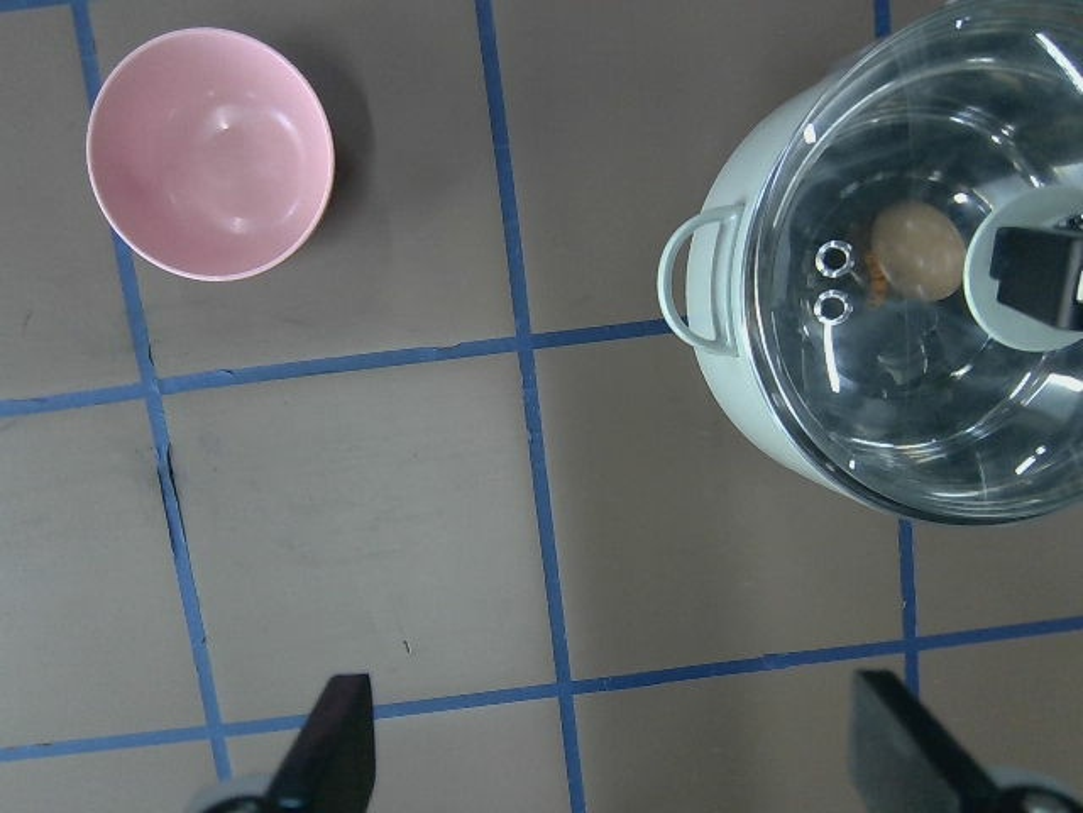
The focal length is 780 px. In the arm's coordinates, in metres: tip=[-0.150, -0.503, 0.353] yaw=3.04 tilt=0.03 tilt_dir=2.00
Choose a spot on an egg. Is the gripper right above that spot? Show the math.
Egg: pixel (919, 246)
Going straight down, the gripper lands at: (556, 425)
Error right in the picture ≈ 0.194 m
Error up in the picture ≈ 0.107 m
Picture right, in the arm's axes = (cos(yaw), sin(yaw)) = (cos(3.04), sin(3.04)) = (-0.995, 0.101)
Picture up, in the arm's axes = (-sin(yaw), cos(yaw)) = (-0.101, -0.995)
Move = error right * picture right + error up * picture up = 0.194 * (-0.995, 0.101) + 0.107 * (-0.101, -0.995) = (-0.204, -0.087) m
Target = tip + move = (-0.150, -0.503) + (-0.204, -0.087) = (-0.354, -0.590) m
Distance to move = sqrt((-0.204)^2 + (-0.087)^2) = 0.222 m
Lined up (within 0.02 m)? 0.222 >= 0.02, so no
